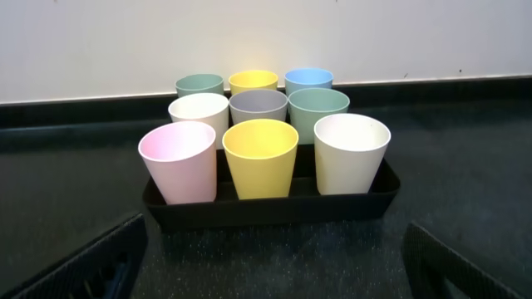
Suppose the wrist-camera picture is spun 180 degrees. Of the white cup at column 352, row 135 or the blue cup at column 300, row 75, which ends up closer to the image's bottom?
1) the blue cup
2) the white cup
Answer:
1)
To bring the white cup at column 352, row 135 to the middle of the view, should the image content be dragged right or left?
1) left
2) right
Answer:
1)
If the white cup at column 352, row 135 were knocked straight sideways toward the farther of the photo's left and right edges, which edge would it head for, left or right?
1) left
2) right
Answer:
1)
